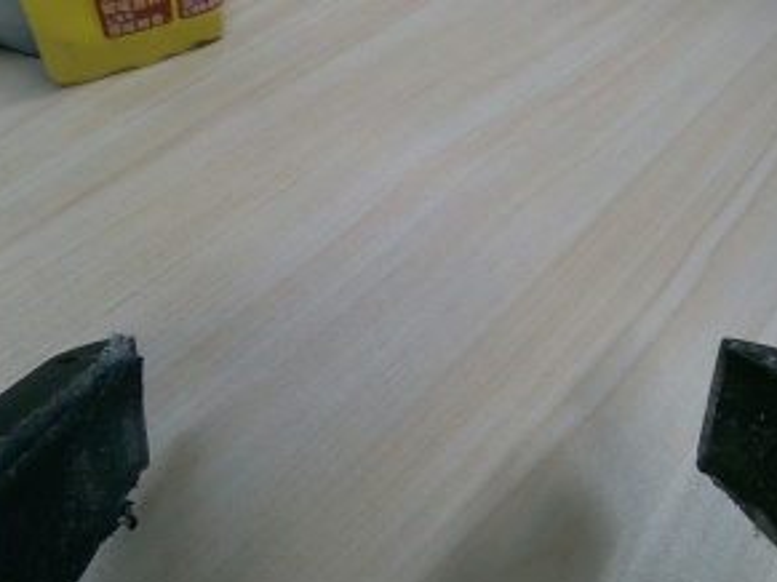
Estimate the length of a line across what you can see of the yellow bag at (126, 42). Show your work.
Real span ≈ 3.9 cm
Endpoints: (38, 42), (201, 42)
Apparent span = 201 - 38 = 163 px
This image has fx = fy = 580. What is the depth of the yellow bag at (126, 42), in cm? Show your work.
Depth = focal length · real span / apparent span = 580 · 3.9 / 163 = 13.9 cm
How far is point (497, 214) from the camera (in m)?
0.140
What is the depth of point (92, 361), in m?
0.075
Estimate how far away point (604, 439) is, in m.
0.116
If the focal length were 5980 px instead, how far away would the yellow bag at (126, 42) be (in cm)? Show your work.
Depth = focal length · real span / apparent span = 5980 · 3.9 / 163 = 143.1 cm
